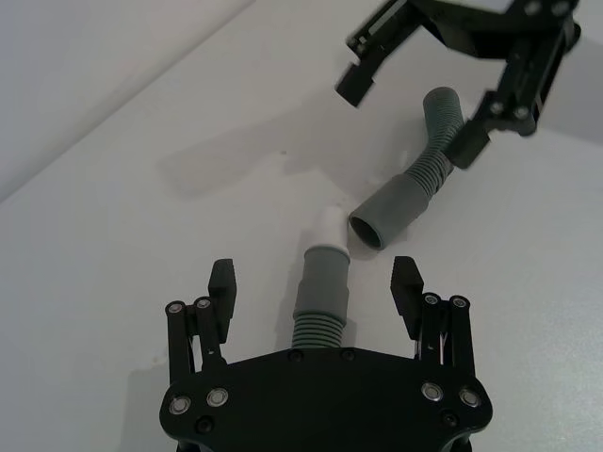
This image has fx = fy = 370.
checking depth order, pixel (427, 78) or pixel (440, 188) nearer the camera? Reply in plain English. pixel (440, 188)
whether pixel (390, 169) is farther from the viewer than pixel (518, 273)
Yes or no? yes
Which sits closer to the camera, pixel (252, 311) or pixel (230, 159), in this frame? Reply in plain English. Pixel (252, 311), it seems.
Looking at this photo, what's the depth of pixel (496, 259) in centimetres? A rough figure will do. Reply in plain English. Looks like 22 cm.
